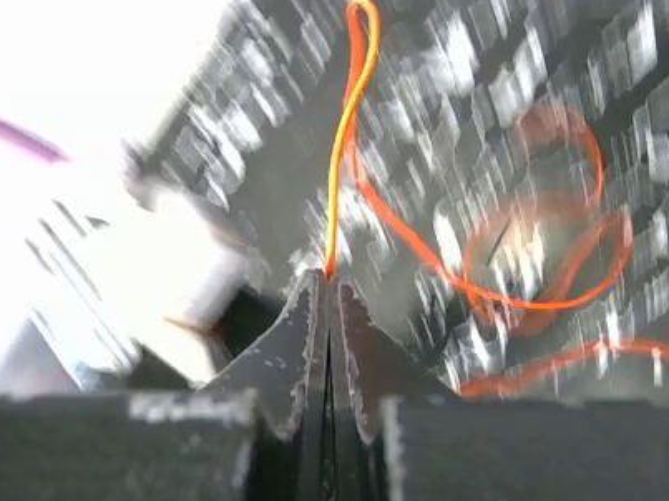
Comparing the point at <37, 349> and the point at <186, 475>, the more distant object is the point at <37, 349>.
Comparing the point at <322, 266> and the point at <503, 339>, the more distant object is the point at <322, 266>.
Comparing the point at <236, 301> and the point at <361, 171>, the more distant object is the point at <361, 171>.
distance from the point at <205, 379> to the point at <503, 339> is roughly 256 mm
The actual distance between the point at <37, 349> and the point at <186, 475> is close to 729 mm.
